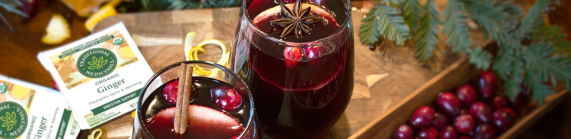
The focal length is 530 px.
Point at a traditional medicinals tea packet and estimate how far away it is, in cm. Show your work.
Pixel: (99, 74)
Endpoints: (54, 79), (150, 69)
Apparent size = sqrt((150 - 54)^2 + (79 - 69)^2) = 97 px
Actual size: about 6.5 cm
Depth = focal length * actual size / apparent size = 530 * 6.5 / 97 = 35.5 cm
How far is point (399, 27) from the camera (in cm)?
37.8
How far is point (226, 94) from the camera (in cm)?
25.8
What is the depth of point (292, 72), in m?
0.257
